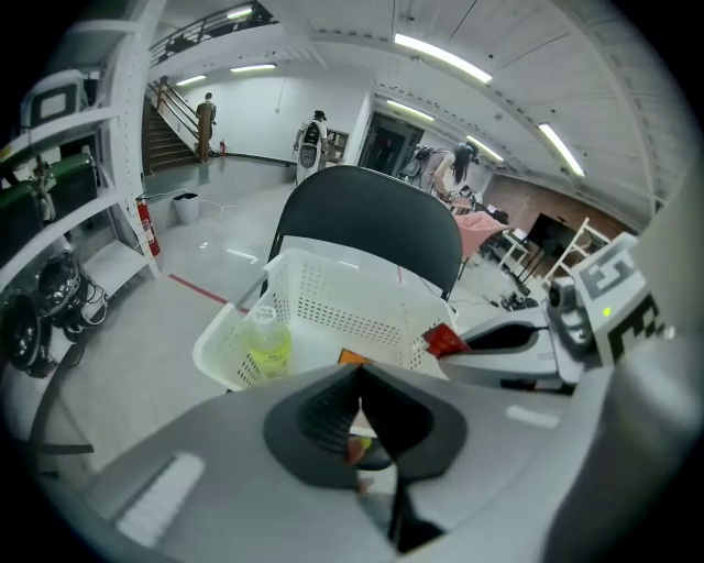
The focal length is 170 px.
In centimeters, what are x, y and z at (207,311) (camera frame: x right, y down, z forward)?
(-81.8, 16.6, 71.2)

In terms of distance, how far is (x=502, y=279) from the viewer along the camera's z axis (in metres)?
2.704

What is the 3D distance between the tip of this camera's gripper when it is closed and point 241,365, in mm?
232

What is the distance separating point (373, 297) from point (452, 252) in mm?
218

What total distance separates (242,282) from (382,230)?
0.990 metres

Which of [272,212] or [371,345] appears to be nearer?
[371,345]

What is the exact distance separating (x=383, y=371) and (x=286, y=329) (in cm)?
17.5

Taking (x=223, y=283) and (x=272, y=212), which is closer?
(x=223, y=283)

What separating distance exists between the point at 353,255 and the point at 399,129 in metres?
5.814

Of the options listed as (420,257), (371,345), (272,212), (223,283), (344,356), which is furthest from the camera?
(272,212)

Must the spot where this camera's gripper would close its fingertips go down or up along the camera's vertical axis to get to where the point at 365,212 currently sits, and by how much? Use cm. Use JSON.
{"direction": "up", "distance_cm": 20.7}

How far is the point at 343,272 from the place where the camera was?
323 mm

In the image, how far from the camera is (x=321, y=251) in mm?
1475

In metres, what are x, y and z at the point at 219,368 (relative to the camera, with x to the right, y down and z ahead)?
(-0.173, 0.110, 0.157)

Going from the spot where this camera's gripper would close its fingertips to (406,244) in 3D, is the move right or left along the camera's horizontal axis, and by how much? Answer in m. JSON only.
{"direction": "right", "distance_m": 0.105}

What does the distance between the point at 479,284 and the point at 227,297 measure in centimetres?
282.1

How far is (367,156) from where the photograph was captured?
199.57 inches

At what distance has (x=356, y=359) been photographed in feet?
1.065

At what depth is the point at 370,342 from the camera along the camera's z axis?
0.433m

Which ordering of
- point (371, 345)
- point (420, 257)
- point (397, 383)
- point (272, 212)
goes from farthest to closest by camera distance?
point (272, 212) > point (371, 345) > point (420, 257) > point (397, 383)

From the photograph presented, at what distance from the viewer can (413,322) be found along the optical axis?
374 millimetres

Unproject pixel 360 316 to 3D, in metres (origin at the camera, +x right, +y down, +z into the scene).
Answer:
(0.006, 0.082, 0.385)

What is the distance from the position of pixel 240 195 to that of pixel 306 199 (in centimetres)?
244.4

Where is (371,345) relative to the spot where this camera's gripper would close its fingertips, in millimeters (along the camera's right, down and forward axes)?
(29, 124, 325)

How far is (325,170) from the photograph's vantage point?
32.3 cm

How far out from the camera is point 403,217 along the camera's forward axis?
0.354 meters

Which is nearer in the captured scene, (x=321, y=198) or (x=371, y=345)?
(x=321, y=198)
